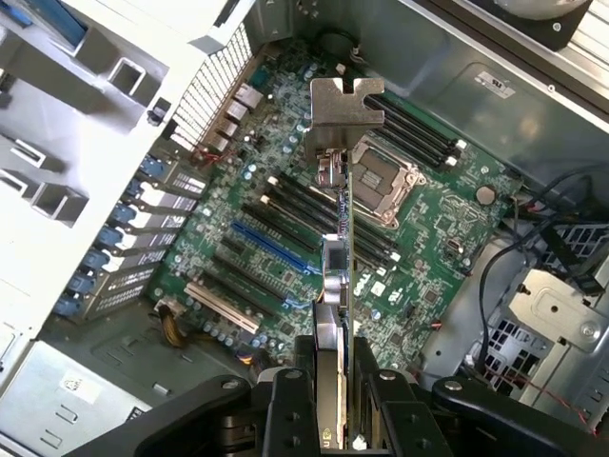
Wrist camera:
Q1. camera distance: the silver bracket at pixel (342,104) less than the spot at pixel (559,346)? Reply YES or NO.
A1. YES.

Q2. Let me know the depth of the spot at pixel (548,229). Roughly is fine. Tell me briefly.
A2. About 40 cm.

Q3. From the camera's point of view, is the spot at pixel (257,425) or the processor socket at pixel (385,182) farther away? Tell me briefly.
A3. It would be the processor socket at pixel (385,182).

